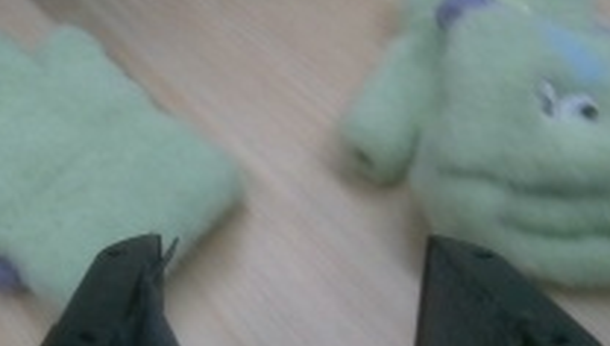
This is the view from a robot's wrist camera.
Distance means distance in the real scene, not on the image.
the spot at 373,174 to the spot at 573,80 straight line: 5.4 cm
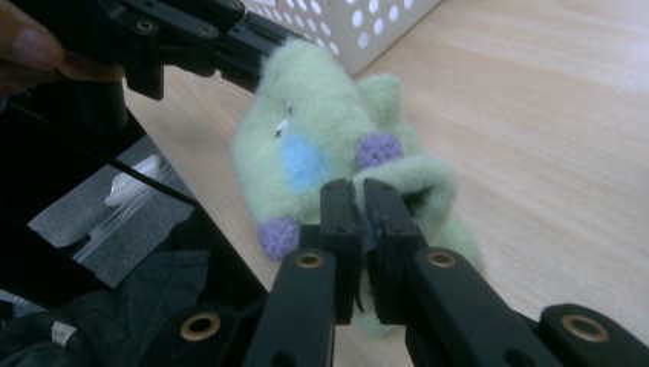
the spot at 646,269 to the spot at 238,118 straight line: 24.8 cm
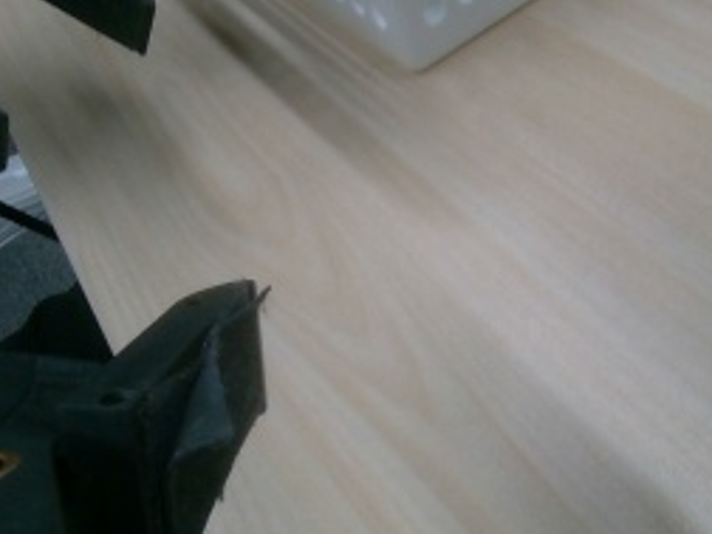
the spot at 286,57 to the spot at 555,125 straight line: 12.3 cm
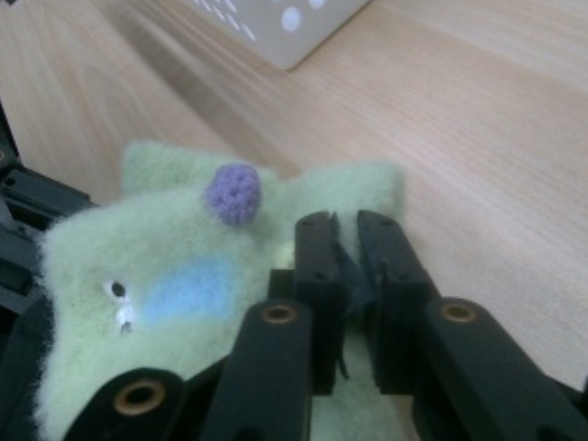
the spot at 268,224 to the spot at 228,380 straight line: 5.4 cm
